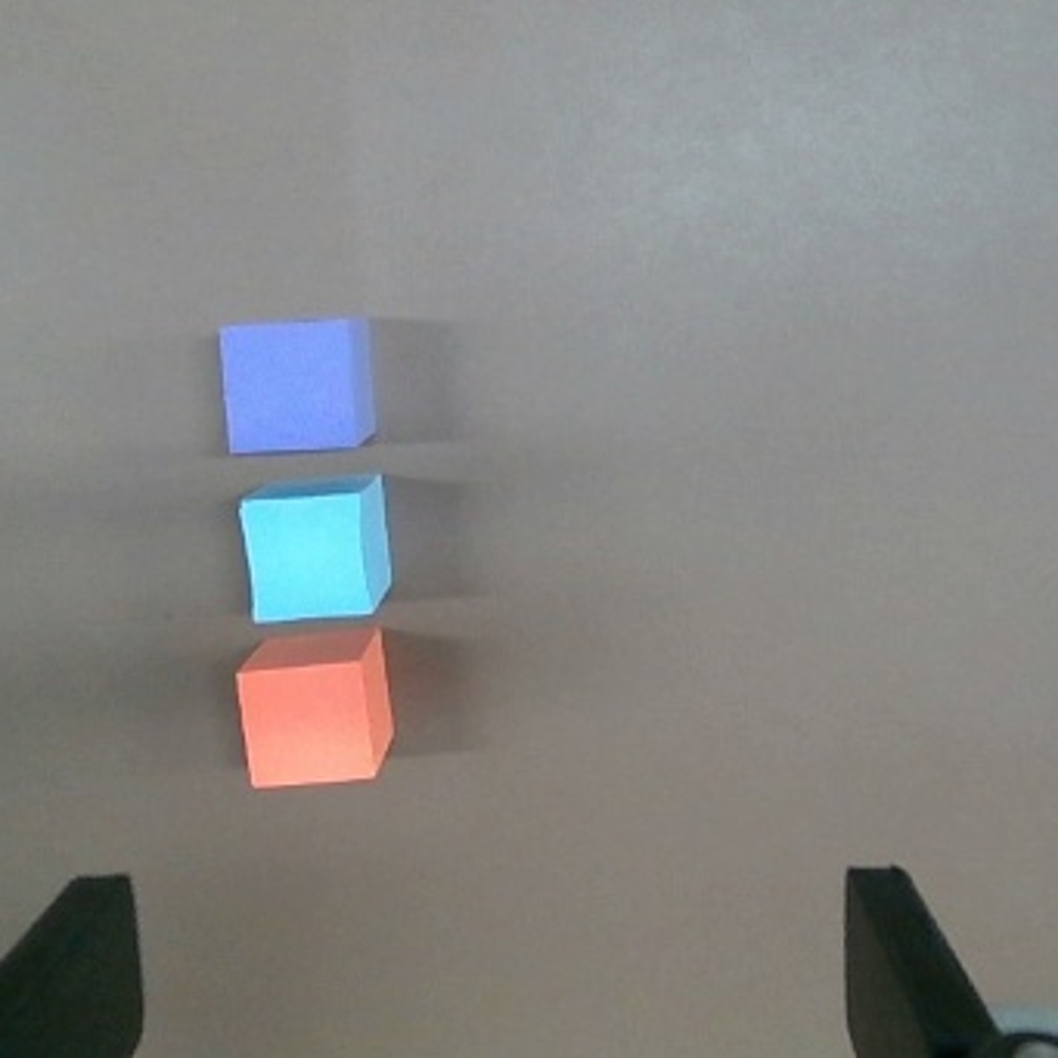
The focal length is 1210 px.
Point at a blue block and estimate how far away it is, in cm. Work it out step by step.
Location: (321, 556)
Opposite edges: (249, 554), (385, 544)
Span in the image = √((385 - 249)² + (554 - 544)²) = 136 px
True span ≈ 6.6 cm
Distance from the camera = focal length · true span / span in the image = 1210 · 6.6 / 136 = 58.7 cm
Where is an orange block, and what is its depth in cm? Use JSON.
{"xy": [311, 690], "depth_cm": 58.4}
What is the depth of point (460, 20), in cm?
59.8
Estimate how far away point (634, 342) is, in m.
0.622
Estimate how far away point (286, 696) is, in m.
0.585
